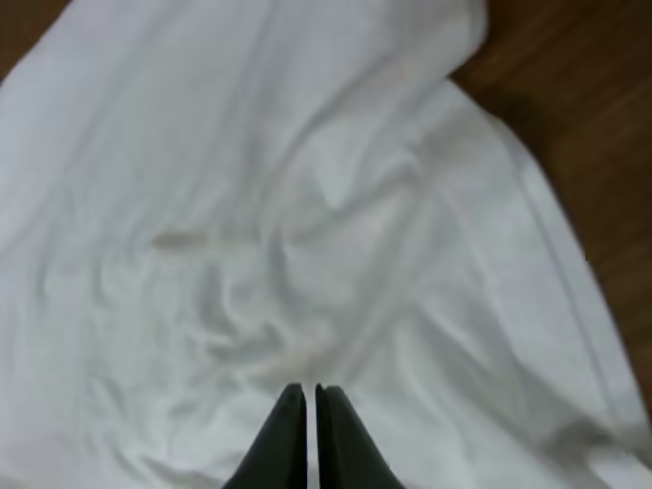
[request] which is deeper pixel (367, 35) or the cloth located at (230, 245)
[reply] The cloth located at (230, 245) lies farther out.
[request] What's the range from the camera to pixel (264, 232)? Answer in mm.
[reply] 218 millimetres.
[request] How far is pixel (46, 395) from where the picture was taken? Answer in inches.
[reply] I'd say 12.6 inches.
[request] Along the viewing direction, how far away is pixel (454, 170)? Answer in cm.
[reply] The camera is 17.5 centimetres from pixel (454, 170).
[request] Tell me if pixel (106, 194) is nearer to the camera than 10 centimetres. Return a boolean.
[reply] false
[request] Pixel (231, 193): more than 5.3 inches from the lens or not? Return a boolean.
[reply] true
